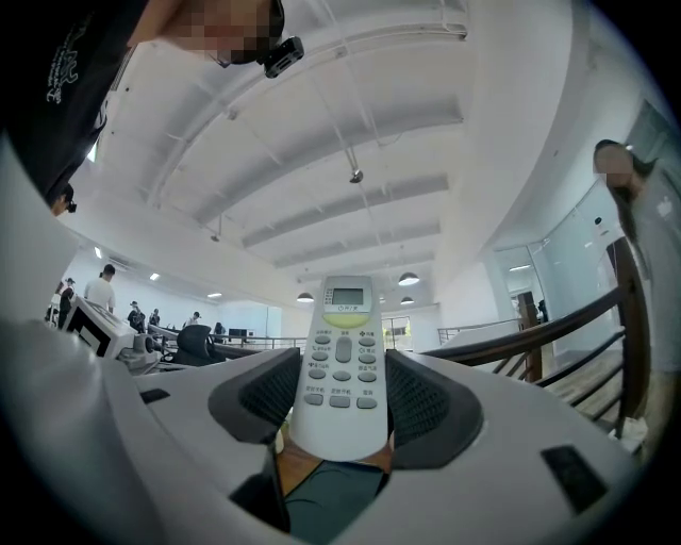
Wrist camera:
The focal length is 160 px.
- From the camera, how far is the point at (202, 265)?
- 4.04 m
- Which is closer to the camera if you compare the point at (459, 203) and the point at (481, 243)?
- the point at (481, 243)
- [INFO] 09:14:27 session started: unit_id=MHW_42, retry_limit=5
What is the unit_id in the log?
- The unit_id is MHW_42.
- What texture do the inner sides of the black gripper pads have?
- A fine ridged, grid-like texture
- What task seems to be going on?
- The gripper seems to be picking up or moving a handheld remote control.
- Please verify whether the lens is less than 0.2 m from the remote control @ (338, 364). (Y/N)
- Y
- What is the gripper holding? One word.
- Remote
- From the camera, how far is the point at (301, 198)?
- 3.24 m
